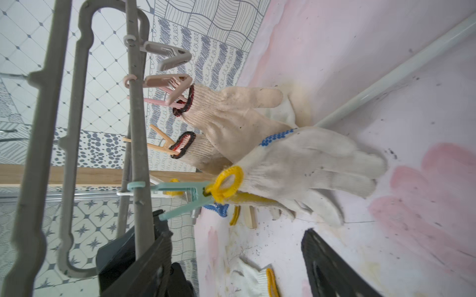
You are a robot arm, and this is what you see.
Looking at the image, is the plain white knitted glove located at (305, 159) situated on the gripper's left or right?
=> Right.
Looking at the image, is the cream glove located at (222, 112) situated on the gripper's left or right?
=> Left.
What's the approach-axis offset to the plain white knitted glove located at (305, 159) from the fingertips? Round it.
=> 4 in.
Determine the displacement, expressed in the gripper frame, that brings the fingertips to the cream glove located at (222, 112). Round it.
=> 1 in to the left / 1 in up / 6 in forward.
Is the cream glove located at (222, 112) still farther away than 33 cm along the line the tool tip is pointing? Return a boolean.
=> False
